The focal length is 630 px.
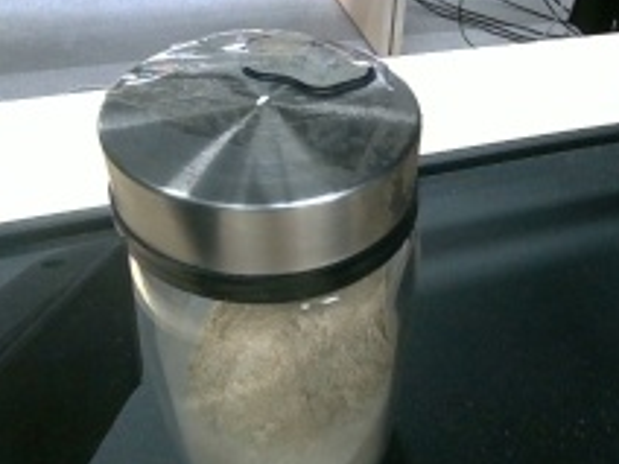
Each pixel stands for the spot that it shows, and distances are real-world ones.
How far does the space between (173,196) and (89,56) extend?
1777 millimetres

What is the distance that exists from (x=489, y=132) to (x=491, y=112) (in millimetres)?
23

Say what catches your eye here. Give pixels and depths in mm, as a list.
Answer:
- metal-lidded jar [261, 287]: 94 mm

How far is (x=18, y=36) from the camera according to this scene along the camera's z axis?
5.854 feet

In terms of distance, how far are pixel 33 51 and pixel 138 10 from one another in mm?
352

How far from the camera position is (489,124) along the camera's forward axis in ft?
1.082

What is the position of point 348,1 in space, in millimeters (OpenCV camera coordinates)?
(120, -686, 1857)

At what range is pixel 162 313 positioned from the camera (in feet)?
0.344

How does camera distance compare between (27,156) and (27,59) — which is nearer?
(27,156)

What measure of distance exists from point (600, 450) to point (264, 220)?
5.64 inches

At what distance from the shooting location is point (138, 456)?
0.182 metres

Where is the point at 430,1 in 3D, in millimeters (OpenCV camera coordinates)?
(349, -661, 1767)

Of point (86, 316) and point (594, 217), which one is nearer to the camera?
point (86, 316)

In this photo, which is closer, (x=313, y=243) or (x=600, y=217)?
(x=313, y=243)

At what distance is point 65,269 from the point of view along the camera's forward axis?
0.087m

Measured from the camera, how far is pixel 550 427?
0.599 ft

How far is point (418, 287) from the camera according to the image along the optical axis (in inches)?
8.85

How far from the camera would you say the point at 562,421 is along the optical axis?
0.184m
